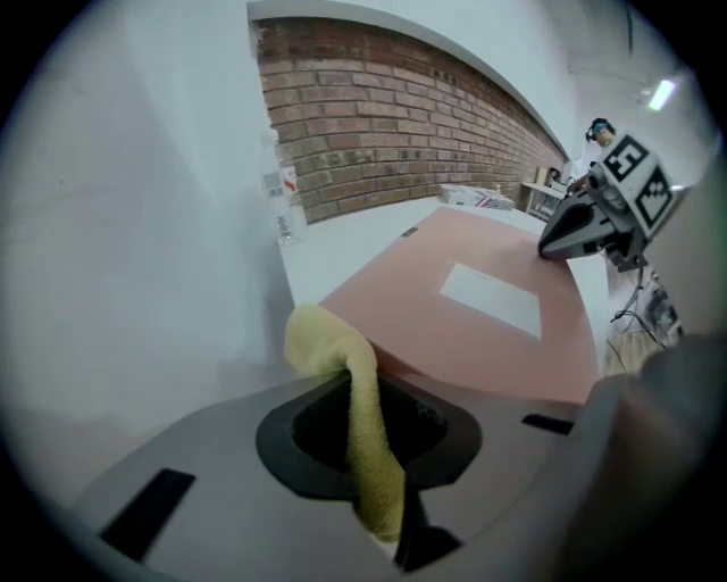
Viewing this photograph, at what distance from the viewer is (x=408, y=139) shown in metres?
0.583

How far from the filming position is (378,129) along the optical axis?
51.4 centimetres

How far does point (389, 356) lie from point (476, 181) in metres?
1.338

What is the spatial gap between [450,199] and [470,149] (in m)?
0.671

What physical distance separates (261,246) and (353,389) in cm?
42.5

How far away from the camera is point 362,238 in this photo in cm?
35.1

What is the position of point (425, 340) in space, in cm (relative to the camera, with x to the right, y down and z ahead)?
(4.2, 3.5, 10.6)

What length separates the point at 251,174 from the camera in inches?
11.52

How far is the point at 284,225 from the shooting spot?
12.53 inches

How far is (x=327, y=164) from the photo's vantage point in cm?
52.2

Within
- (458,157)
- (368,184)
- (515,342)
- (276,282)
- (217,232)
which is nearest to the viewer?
(515,342)

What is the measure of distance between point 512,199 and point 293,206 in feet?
6.875

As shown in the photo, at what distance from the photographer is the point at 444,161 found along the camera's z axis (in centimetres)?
72.6

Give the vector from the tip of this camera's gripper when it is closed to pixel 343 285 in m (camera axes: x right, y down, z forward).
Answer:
(-0.024, -0.055, 0.043)

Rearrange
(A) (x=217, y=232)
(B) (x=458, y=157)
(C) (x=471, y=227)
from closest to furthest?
(C) (x=471, y=227)
(A) (x=217, y=232)
(B) (x=458, y=157)

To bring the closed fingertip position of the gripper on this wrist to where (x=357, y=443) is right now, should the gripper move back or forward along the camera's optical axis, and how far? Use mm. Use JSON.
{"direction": "back", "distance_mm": 34}

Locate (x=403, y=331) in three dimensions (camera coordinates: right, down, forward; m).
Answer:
(0.029, 0.030, 0.113)

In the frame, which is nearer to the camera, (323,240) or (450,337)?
(450,337)

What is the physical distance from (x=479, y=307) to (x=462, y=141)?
110.4 centimetres

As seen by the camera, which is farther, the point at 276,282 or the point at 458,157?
the point at 458,157

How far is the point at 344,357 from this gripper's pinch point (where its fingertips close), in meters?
0.023

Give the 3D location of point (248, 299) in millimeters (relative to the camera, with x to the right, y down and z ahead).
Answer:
(-240, 26, 322)

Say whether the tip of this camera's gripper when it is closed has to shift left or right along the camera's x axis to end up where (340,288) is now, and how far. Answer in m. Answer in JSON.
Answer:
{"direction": "left", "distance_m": 0.027}

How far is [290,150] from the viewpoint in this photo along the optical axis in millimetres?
442

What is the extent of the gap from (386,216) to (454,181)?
75.2cm

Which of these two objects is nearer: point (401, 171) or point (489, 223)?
point (489, 223)

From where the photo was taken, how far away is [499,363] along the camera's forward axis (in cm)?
8.6
